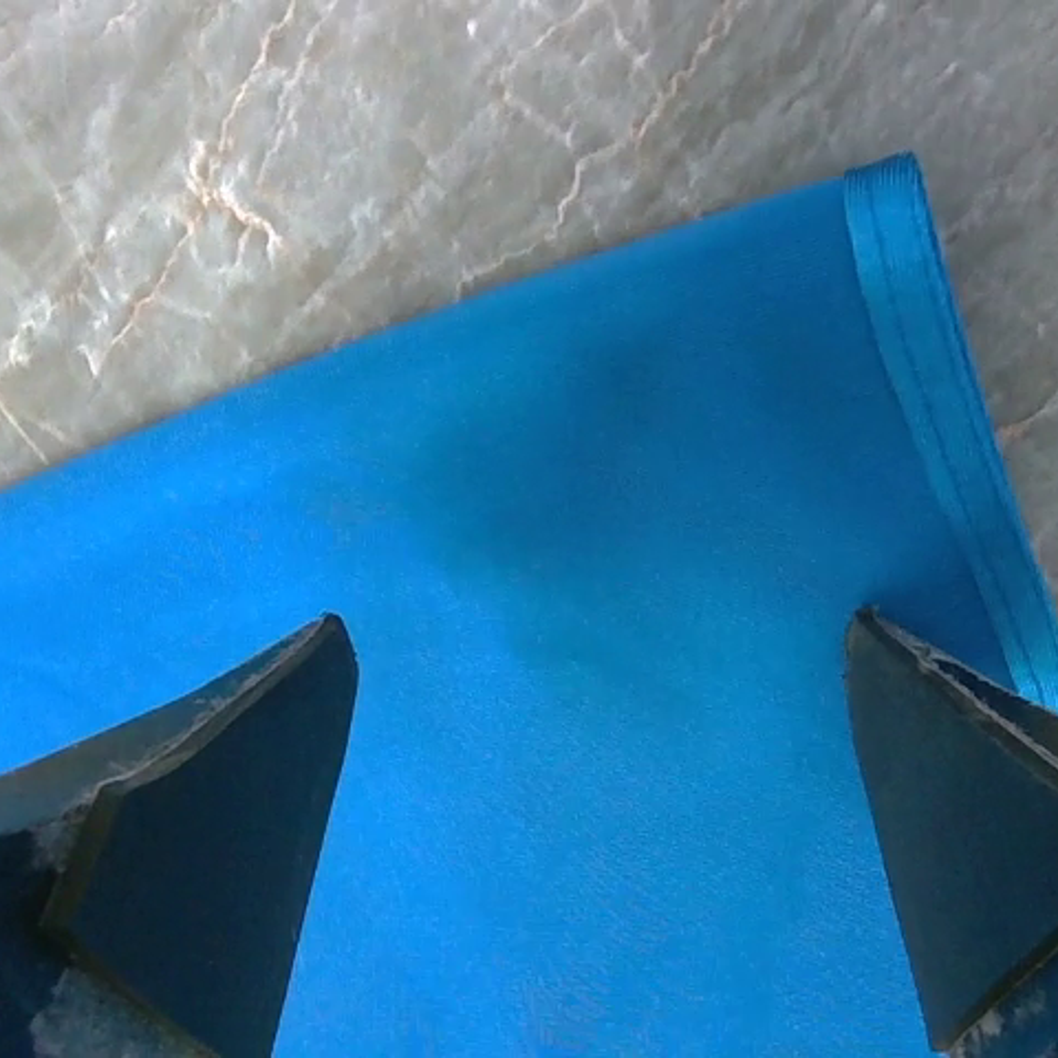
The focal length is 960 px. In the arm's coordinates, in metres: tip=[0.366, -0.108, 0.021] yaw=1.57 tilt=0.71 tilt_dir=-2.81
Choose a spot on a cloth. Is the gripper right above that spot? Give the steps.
Cloth: pixel (598, 483)
Where the gripper would land: (624, 611)
Error right in the image ≈ -0.005 m
Error up in the image ≈ 0.023 m
Image right, in the arm's axes = (cos(yaw), sin(yaw)) = (cos(1.57), sin(1.57)) = (0.001, 1.000)
Image up, in the arm's axes = (-sin(yaw), cos(yaw)) = (-1.000, 0.001)
Move = error right × image right + error up × image up = -0.005 × (0.001, 1.000) + 0.023 × (-1.000, 0.001) = (-0.023, -0.005) m
New position = tip + move = (0.366, -0.108) + (-0.023, -0.005) = (0.343, -0.113) m
Distance to move = √((-0.023)² + (-0.005)²) = 0.024 m
Lined up (within 0.02 m)? 0.024 ≥ 0.02, so no
